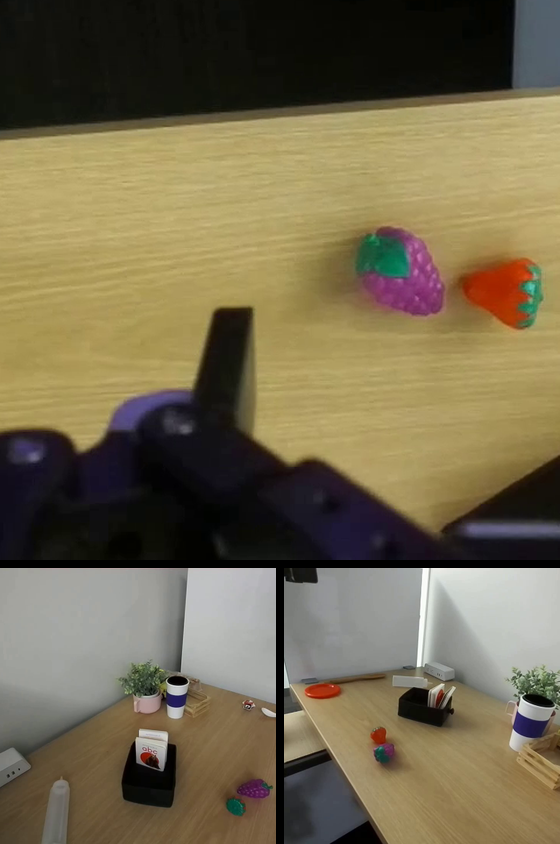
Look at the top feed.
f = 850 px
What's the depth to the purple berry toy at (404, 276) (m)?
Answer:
0.53
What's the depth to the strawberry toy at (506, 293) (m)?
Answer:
0.55
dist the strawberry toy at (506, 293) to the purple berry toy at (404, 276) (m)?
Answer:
0.07
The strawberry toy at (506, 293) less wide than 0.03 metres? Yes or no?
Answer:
No
